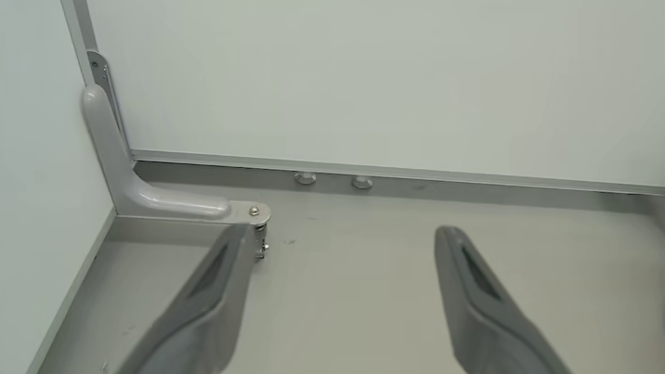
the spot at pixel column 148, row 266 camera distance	0.630 meters
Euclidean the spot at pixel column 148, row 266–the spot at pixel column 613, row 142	0.733 meters
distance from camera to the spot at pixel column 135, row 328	0.554 meters
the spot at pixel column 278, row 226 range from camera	0.716 meters
